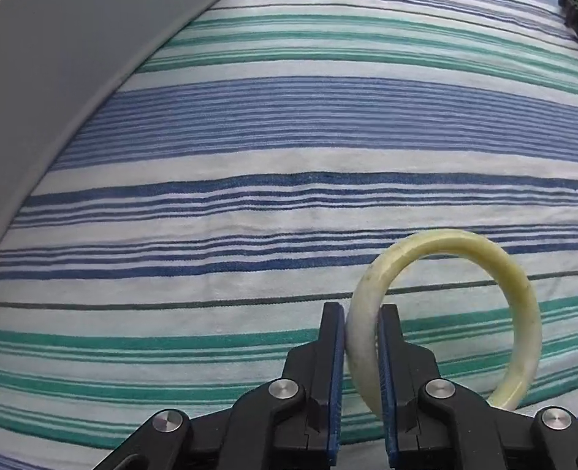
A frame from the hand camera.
What's the z-distance of the spot at pixel (299,387) from the camera in centimeters?
8.1
What's the z-distance of the spot at pixel (365,315) from the camera in centimeters?
12.0
What's the z-distance of the spot at pixel (101,37) from the camera in centimeters?
16.8
What's the z-distance of the spot at pixel (499,254) from the camera in centimeters?
12.9
What's the z-distance of the spot at pixel (549,137) from the camera in centimeters?
19.3
